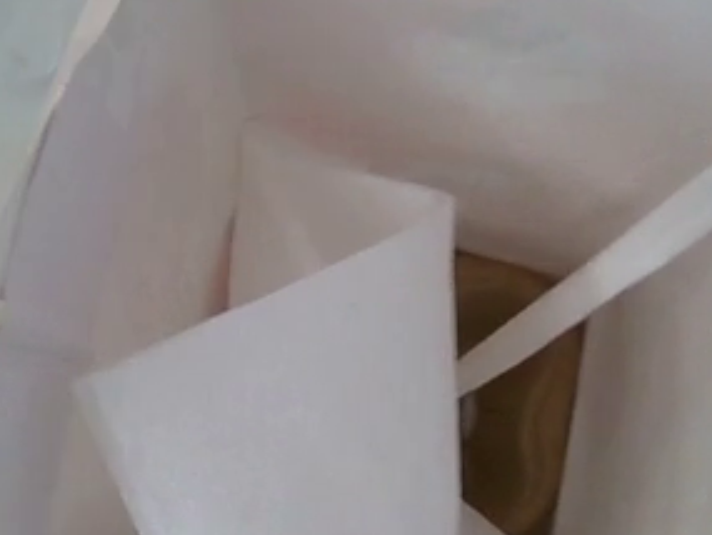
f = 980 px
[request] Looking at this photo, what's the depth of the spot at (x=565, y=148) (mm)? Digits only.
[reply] 217
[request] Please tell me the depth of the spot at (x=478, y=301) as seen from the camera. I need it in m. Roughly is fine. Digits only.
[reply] 0.35
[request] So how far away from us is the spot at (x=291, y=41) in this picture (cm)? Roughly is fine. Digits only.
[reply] 19
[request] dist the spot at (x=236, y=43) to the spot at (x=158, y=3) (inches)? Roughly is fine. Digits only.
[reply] 2
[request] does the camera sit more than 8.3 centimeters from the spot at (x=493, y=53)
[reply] yes
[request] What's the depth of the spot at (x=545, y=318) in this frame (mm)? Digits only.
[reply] 240
